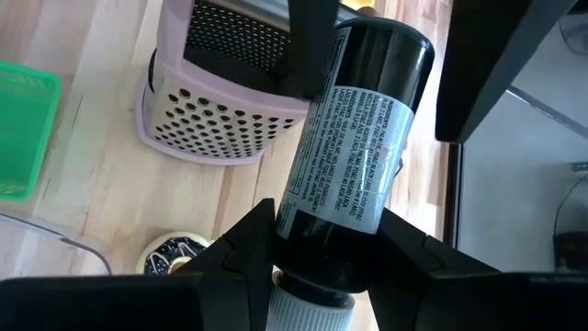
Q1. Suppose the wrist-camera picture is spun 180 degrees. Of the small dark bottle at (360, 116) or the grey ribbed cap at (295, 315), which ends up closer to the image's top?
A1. the grey ribbed cap

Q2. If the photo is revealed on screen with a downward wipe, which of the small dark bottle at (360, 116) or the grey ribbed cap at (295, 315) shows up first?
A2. the small dark bottle

